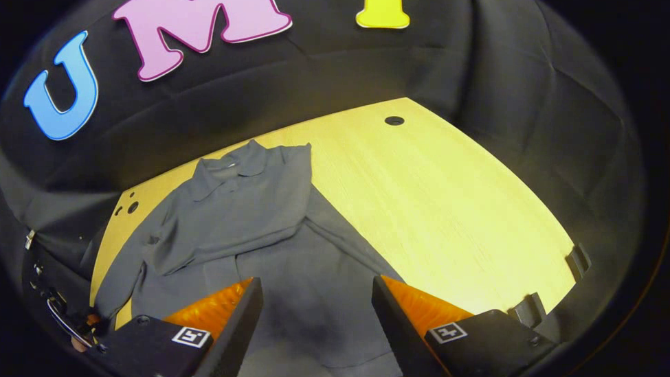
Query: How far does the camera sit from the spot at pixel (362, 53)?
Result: 46.9 centimeters, roughly.
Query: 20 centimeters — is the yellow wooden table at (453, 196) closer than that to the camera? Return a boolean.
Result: false
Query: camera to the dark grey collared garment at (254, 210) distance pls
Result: Its depth is about 39.7 centimeters.
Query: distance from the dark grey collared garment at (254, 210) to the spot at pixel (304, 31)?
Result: Around 45.6 centimeters, point to point.
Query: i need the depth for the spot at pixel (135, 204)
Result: 49.5 centimeters, roughly.
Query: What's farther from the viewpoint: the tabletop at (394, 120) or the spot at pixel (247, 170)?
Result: The tabletop at (394, 120) sits farther back.
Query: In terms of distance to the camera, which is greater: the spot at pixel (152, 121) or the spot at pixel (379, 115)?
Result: The farther one is the spot at pixel (379, 115).
